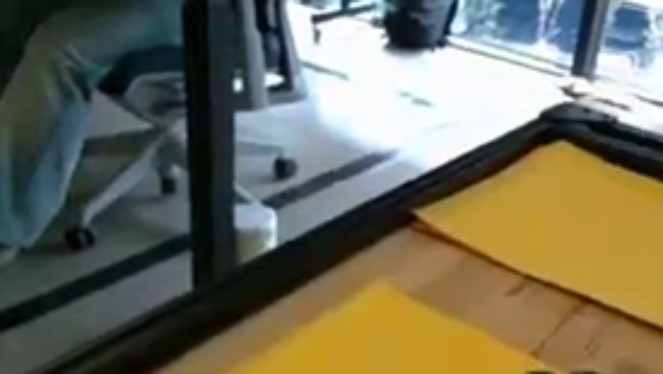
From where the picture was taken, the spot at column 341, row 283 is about 49 cm away.
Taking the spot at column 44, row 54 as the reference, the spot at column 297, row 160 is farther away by 83 cm.
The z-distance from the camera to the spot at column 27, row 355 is 167 cm.
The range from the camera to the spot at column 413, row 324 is 45 cm.
